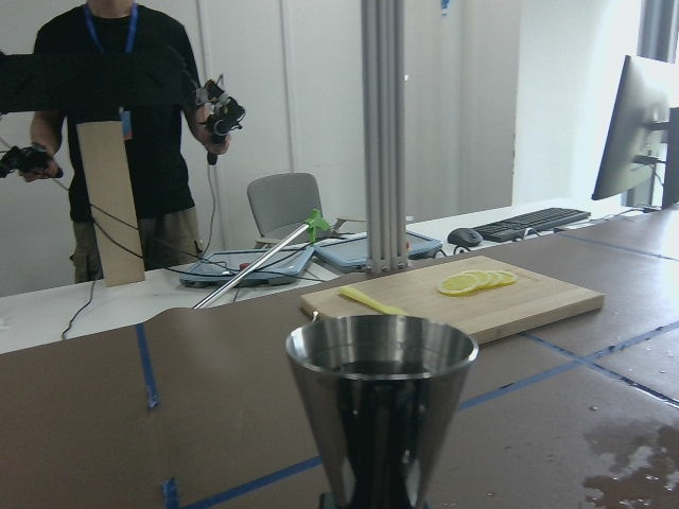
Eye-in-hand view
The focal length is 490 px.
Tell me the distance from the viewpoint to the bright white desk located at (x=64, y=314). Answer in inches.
Roughly 41.5in from the viewpoint.
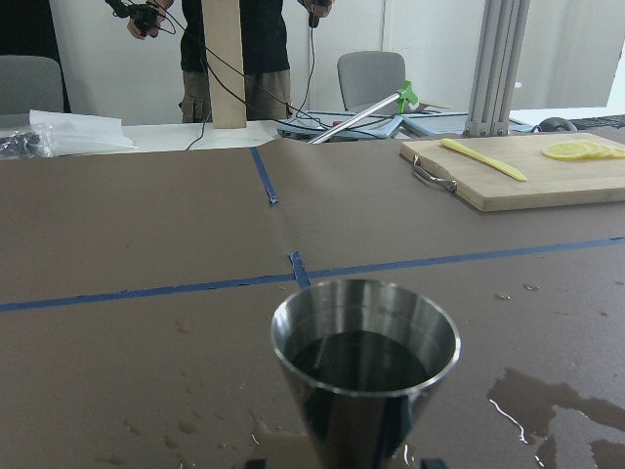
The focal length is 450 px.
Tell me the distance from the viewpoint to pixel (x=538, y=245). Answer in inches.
Roughly 16.3in from the viewpoint.
